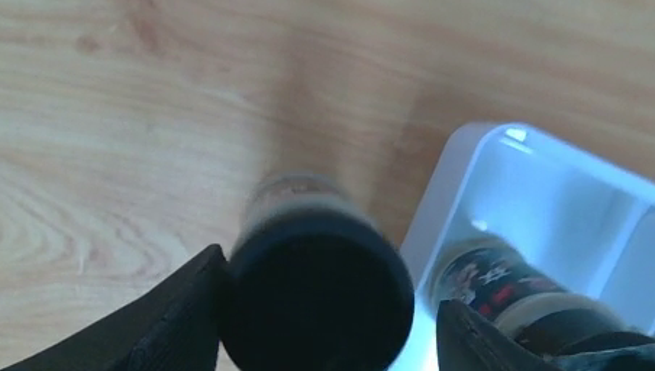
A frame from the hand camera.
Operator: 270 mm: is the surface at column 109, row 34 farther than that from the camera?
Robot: No.
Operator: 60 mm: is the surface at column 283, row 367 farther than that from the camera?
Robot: Yes.
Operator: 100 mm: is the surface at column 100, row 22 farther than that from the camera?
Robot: Yes.
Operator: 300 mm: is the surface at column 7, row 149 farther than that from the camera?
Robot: No.
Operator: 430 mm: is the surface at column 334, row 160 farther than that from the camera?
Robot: No.
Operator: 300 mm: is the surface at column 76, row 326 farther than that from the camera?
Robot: No.
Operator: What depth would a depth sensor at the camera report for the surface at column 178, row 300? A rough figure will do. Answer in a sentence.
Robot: Along the camera's viewing axis, the surface at column 178, row 300 is 115 mm out.
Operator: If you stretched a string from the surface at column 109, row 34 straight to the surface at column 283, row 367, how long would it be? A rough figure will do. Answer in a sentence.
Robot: The actual distance between the surface at column 109, row 34 and the surface at column 283, row 367 is close to 147 mm.
